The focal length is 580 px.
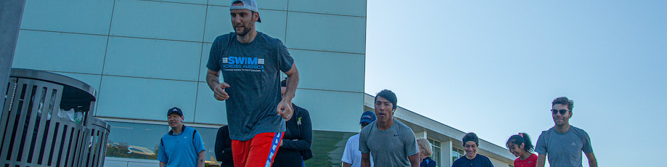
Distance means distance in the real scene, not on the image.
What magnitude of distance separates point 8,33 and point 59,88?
93cm

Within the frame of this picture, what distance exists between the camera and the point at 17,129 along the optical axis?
16.8 ft

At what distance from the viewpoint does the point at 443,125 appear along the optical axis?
3153 cm

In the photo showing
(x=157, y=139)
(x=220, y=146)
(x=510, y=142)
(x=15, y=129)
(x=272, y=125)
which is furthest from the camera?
(x=157, y=139)

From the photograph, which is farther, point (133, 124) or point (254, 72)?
point (133, 124)

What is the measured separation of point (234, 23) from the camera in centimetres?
430

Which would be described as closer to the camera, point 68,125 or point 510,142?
point 68,125

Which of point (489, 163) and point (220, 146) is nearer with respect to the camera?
point (220, 146)

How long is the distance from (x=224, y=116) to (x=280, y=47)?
33.4ft

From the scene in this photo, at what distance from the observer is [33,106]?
206 inches

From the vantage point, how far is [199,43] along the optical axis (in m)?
14.8

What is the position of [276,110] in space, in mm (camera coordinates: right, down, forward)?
(-414, 197, 4233)

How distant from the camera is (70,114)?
5.89m

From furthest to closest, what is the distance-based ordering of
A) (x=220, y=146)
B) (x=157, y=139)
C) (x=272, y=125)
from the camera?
(x=157, y=139), (x=220, y=146), (x=272, y=125)

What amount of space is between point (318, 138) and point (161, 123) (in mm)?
3815

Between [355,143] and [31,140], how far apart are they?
414 centimetres

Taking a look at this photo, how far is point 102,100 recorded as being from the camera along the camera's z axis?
1395 centimetres

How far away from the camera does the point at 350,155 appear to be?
314 inches

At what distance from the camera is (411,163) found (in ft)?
20.9

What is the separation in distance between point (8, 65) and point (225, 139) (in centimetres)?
226

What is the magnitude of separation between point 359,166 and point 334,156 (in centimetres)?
724

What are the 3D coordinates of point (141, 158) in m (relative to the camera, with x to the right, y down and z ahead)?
(-4.49, 1.76, 13.77)

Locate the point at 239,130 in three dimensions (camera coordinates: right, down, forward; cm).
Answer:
(-67, 34, 422)
